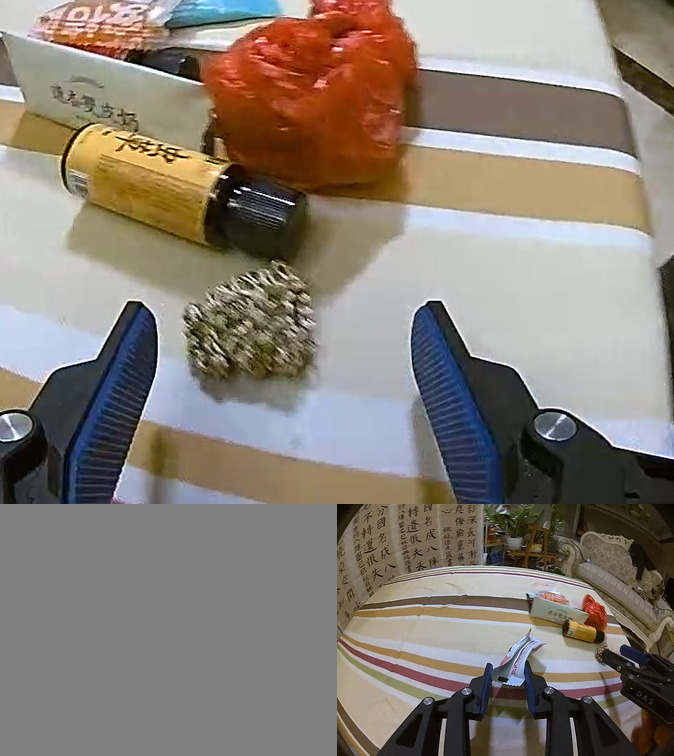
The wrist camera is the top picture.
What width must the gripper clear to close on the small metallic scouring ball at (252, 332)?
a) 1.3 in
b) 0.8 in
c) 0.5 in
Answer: a
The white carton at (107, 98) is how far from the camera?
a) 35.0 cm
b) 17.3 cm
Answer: b
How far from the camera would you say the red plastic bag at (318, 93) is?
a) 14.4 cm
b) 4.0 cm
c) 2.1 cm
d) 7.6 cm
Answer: a
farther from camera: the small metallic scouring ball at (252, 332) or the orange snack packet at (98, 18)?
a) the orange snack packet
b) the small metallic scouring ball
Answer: a
